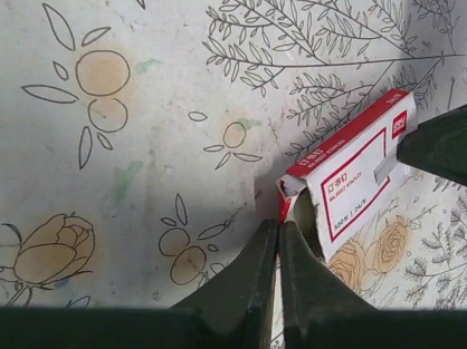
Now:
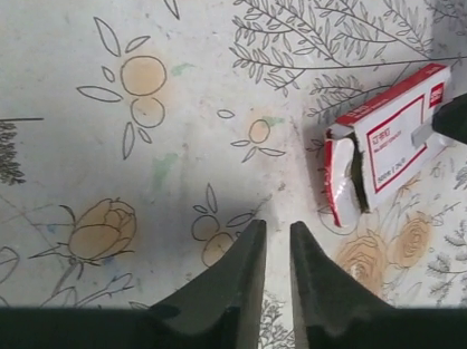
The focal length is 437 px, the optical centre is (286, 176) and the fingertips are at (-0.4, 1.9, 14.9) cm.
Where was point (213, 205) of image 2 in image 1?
[183, 217]
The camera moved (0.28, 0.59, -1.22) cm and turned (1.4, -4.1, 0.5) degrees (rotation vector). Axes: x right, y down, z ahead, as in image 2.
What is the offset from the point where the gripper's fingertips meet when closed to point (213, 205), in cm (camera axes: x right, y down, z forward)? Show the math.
In image 1: (183, 217)
Lens distortion: small
Without the rotation = (183, 217) rotated by (-1.4, 4.1, -0.5) degrees = (216, 228)
Shift in y = 228 - 205 = 23 px
Pixels from centre = 228 - 176 = 52 px
Depth = (focal length * move down - pixels from centre * move ahead) / shift = (437 * 0.59 - 52 * (-1.22)) / 23 = (257.83 - (-63.44)) / 23 = 321.27 / 23 = 14.0 cm
Right of the camera = (x - centre x) * depth / focal length = (213 - 286) * 14.0 / 437 = -2.3 cm
Down from the camera = (y - centre y) * depth / focal length = (205 - 176) * 14.0 / 437 = 0.9 cm
Offset = (right, down, depth) - fingertips = (-2.3, 0.9, 14.0) - (-0.4, 1.9, 14.9) = (-1.9, -1.0, -0.9) cm
Is that point where the fingertips would close? maybe
